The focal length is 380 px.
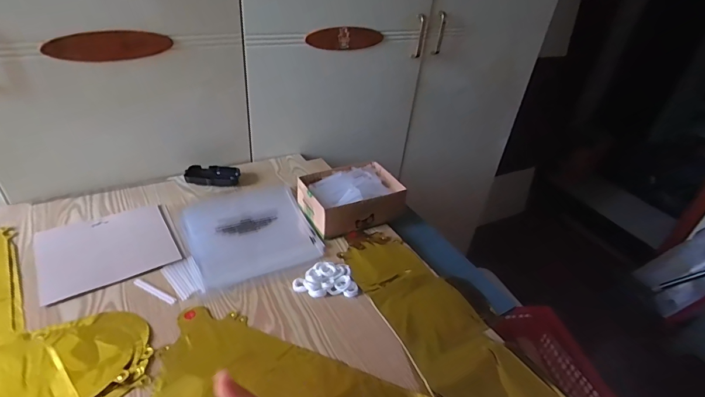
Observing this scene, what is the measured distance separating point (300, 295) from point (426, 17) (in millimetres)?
758

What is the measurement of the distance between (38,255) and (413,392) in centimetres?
62.1

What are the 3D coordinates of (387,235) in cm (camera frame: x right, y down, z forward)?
(6.9, 7.3, 76.3)

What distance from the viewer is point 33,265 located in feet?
1.985

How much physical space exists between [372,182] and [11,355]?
0.610m

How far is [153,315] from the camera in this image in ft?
1.828

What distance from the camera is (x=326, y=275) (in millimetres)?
639

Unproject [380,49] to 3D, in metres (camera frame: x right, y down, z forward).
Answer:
(0.075, -0.401, 1.033)

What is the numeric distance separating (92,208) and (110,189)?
80 millimetres

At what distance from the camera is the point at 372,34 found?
92.6 centimetres

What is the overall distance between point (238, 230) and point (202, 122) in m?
0.299

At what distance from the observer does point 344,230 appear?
0.732 metres

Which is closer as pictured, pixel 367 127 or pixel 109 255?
pixel 109 255

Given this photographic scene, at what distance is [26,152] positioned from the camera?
0.690m

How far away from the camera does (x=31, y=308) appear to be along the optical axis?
547 mm

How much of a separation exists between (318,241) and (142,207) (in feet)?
1.155

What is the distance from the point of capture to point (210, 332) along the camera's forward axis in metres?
0.540

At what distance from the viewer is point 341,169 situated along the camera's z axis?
2.659 ft

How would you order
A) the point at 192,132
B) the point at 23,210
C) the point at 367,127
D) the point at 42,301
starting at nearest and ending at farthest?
the point at 42,301
the point at 23,210
the point at 192,132
the point at 367,127

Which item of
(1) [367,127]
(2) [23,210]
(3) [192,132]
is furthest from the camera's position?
(1) [367,127]

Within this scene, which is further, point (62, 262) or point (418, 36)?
point (418, 36)

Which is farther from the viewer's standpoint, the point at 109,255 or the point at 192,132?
the point at 192,132

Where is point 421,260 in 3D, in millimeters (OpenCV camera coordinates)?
(129, 116, 719)
